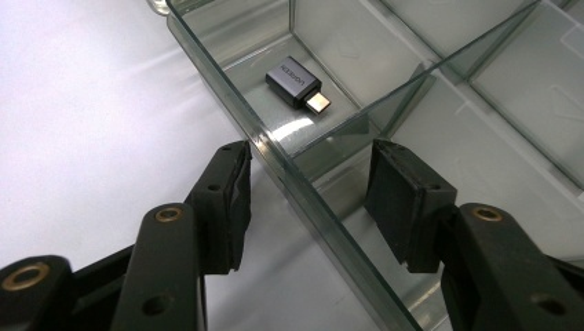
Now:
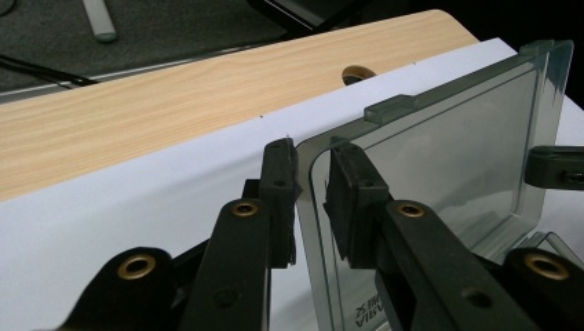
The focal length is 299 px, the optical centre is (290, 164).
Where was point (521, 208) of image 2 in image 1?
out of view
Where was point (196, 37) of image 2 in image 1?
out of view
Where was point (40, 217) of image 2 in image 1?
out of view
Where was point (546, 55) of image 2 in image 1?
out of view
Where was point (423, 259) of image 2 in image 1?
on the gripper
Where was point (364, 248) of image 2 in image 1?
on the gripper
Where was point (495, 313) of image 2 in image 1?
on the gripper
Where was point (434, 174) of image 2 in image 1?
out of view
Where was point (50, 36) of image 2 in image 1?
out of view
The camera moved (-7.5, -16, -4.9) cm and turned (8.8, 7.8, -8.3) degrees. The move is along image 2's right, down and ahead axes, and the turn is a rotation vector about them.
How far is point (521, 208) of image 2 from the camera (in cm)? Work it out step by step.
In image 1: out of view, so can't triangulate
Depth ≈ 22.7 cm
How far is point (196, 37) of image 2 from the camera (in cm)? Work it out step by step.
In image 1: out of view, so can't triangulate
Depth ≈ 119.1 cm
